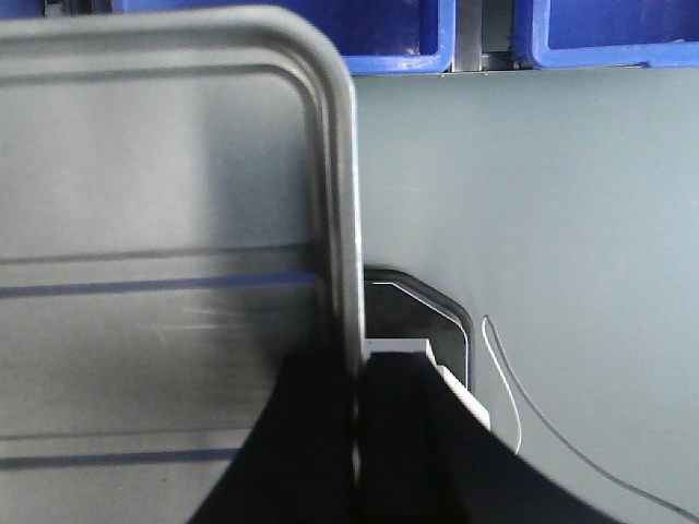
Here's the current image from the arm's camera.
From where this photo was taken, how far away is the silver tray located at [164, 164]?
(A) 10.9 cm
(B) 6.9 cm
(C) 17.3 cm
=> (A)
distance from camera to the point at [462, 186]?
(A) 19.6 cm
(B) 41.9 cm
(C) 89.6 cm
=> (C)
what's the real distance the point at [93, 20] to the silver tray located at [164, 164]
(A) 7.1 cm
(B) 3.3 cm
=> (B)
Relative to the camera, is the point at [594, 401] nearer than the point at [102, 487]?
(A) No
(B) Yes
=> (A)
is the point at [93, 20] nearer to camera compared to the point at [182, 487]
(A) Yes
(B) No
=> (A)
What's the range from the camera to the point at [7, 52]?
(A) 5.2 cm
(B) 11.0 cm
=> (B)
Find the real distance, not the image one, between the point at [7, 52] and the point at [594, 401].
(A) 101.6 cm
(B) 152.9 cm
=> (A)
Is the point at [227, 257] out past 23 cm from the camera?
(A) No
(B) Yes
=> (A)
